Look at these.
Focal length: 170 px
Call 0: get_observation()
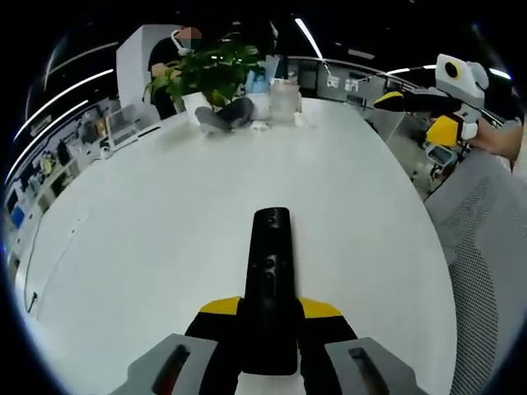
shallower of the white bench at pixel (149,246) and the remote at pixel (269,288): remote
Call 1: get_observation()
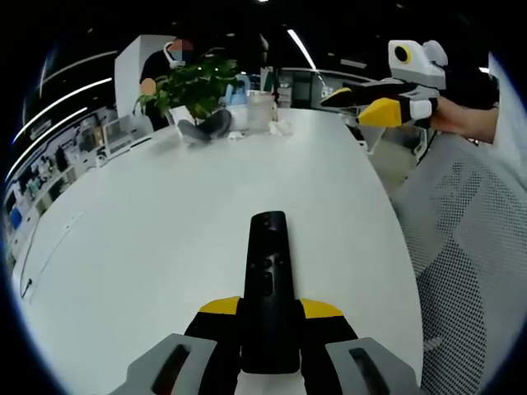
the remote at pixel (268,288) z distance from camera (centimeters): 11.2
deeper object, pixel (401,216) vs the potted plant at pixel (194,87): potted plant at pixel (194,87)
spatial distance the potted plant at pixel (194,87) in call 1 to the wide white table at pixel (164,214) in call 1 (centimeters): 42.9
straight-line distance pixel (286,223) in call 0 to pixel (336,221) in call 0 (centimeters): 6.4
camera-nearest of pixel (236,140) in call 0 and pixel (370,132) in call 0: pixel (236,140) in call 0
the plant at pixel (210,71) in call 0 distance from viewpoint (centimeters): 34.0
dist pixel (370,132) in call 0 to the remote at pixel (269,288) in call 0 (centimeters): 60.7
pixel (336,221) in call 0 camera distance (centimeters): 18.9
